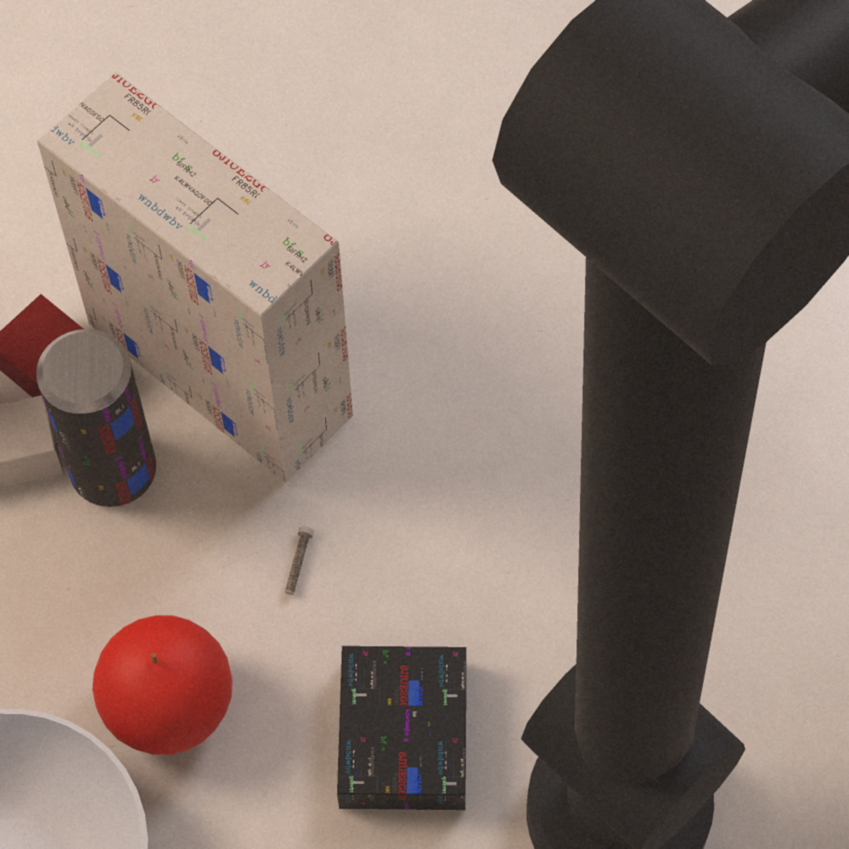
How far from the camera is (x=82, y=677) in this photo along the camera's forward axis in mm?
1357

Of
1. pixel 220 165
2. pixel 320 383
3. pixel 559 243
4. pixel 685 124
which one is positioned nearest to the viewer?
pixel 685 124

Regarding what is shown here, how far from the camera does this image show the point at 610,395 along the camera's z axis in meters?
0.77

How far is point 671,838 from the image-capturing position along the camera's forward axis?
1.27m

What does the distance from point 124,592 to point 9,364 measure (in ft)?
0.53

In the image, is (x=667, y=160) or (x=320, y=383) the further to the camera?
(x=320, y=383)

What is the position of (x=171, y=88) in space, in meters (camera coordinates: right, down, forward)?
(-0.168, -0.223, 1.543)

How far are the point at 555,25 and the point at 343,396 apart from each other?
330mm

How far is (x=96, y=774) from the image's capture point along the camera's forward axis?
130.4cm

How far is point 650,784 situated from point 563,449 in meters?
0.31

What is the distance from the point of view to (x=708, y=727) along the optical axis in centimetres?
117.7

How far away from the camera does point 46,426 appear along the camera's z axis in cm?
139.5

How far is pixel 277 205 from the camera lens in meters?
1.26

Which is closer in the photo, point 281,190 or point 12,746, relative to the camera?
point 12,746

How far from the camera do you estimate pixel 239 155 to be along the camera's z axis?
59.79 inches

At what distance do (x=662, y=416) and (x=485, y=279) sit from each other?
0.72 metres

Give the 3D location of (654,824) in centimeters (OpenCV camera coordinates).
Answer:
(11.5, 20.0, 116.1)
